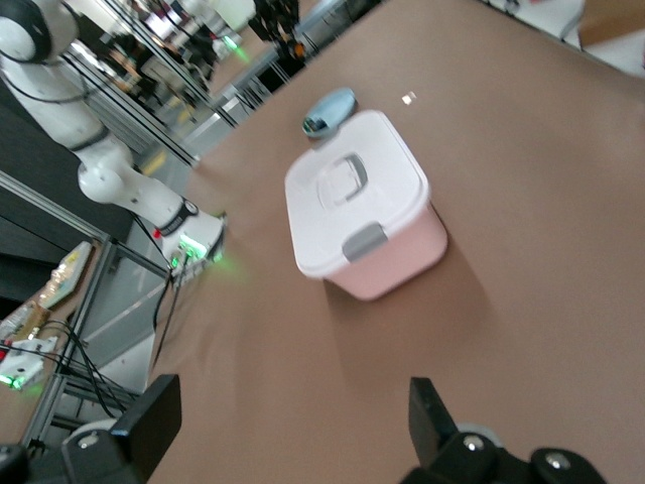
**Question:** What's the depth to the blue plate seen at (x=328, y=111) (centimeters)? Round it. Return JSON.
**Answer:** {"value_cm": 117}

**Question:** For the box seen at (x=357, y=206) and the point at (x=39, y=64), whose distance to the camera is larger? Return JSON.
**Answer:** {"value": "point at (x=39, y=64)"}

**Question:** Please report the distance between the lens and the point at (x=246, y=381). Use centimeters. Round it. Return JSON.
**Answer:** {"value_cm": 76}

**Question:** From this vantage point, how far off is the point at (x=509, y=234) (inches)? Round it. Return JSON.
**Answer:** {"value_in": 23}

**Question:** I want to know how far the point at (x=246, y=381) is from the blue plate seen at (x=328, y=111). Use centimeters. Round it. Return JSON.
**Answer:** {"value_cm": 80}

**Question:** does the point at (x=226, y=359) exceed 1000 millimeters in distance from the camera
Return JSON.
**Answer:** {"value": false}

